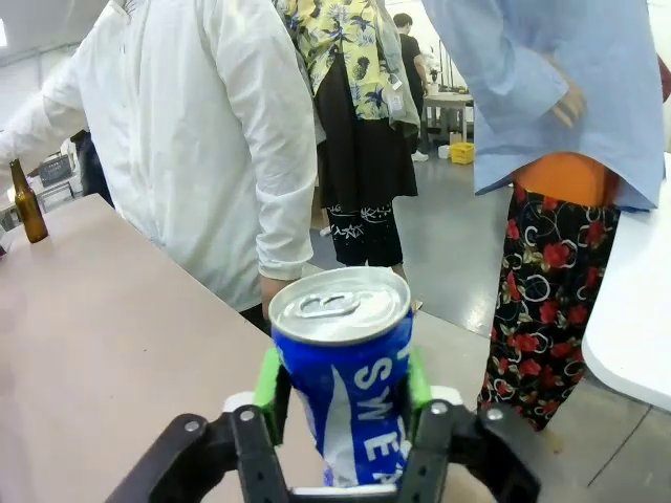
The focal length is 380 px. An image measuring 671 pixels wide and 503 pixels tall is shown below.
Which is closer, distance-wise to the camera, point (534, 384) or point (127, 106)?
point (127, 106)

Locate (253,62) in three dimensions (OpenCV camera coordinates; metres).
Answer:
(-0.123, -0.293, 0.498)

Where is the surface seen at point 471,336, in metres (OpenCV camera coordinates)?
(0.575, 0.327, 1.514)

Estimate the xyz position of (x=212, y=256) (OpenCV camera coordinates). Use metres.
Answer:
(-0.220, -0.007, 0.647)

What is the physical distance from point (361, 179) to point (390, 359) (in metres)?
1.363

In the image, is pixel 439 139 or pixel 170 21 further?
pixel 439 139

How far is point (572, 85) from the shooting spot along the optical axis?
0.406 m

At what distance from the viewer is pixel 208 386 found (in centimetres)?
27.6

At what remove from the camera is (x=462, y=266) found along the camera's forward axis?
2.045m

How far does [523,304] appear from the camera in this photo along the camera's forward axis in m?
0.642

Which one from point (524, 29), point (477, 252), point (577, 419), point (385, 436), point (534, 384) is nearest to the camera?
point (385, 436)

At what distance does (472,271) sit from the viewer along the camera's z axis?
199.2cm

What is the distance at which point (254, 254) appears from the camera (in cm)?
67.0

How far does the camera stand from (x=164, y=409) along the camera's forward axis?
0.254m

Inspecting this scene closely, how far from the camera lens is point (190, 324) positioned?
0.351 m

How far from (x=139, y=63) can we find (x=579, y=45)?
696mm

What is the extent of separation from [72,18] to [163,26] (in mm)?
4788

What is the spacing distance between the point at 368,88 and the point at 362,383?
4.315ft

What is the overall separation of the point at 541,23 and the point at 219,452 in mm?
613

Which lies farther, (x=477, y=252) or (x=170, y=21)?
(x=477, y=252)

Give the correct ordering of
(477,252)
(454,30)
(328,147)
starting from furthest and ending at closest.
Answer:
1. (477,252)
2. (328,147)
3. (454,30)

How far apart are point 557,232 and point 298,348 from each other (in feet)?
1.921

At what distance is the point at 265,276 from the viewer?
64.8cm
